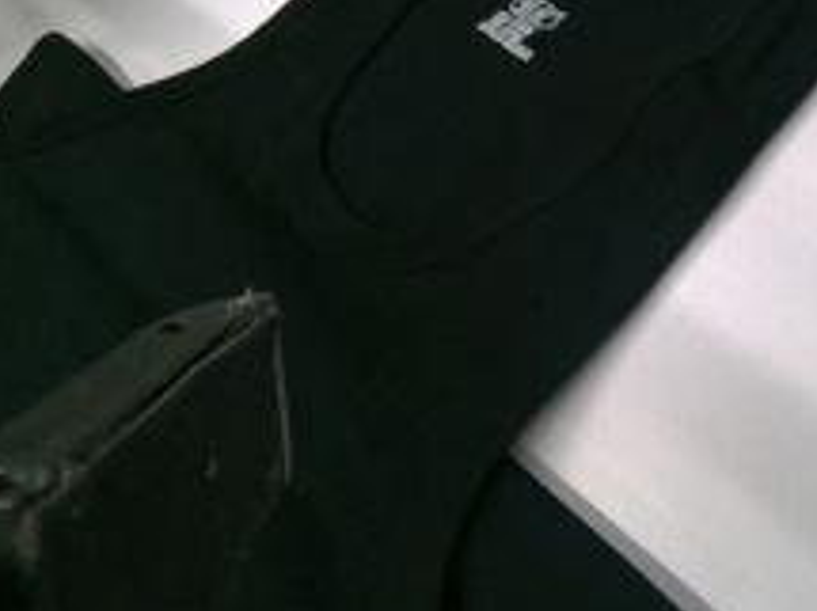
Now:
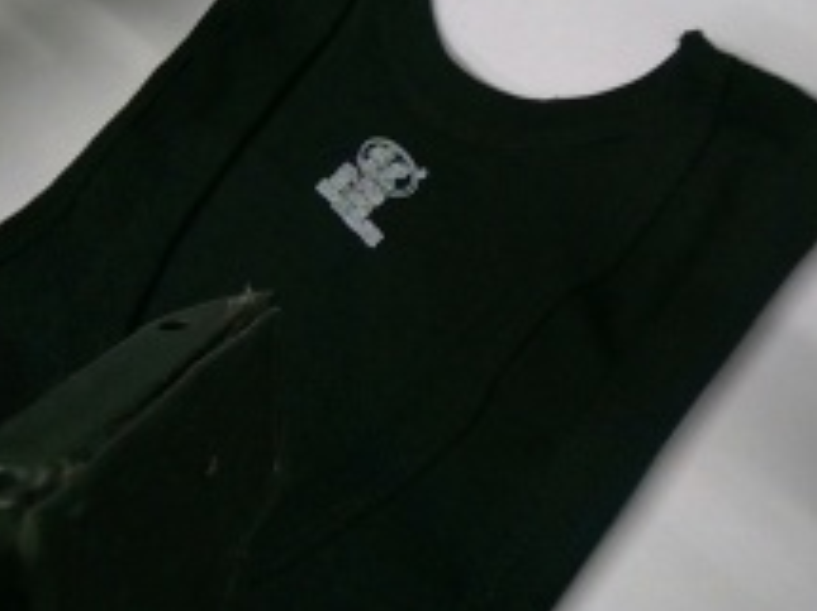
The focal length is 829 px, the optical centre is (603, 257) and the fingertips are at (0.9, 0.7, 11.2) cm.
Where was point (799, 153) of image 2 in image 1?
out of view
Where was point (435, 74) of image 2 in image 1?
out of view
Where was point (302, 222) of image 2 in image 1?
[465, 49]
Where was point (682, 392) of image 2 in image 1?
[760, 131]
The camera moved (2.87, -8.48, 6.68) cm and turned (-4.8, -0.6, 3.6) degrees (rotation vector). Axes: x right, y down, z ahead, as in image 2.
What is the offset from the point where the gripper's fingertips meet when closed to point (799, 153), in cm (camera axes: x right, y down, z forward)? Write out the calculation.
In image 1: out of view, so can't triangulate
Depth: about 17.4 cm
Right of the camera = (x - centre x) * depth / focal length = (799 - 603) * 17.4 / 829 = 4.1 cm
Down from the camera = (y - centre y) * depth / focal length = (153 - 257) * 17.4 / 829 = -2.2 cm
From the fingertips = (right, down, depth) - fingertips = (4.1, -2.2, 17.4) - (0.9, 0.7, 11.2) = (3.2, -2.9, 6.2) cm
Would closing now pinch that exact spot? no
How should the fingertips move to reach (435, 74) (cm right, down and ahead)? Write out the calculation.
In image 1: out of view, so can't triangulate
Depth: about 21.9 cm
Right of the camera = (x - centre x) * depth / focal length = (435 - 603) * 21.9 / 829 = -4.4 cm
Down from the camera = (y - centre y) * depth / focal length = (74 - 257) * 21.9 / 829 = -4.8 cm
From the fingertips = (right, down, depth) - fingertips = (-4.4, -4.8, 21.9) - (0.9, 0.7, 11.2) = (-5.3, -5.5, 10.7) cm
Would closing now pinch that exact spot? no
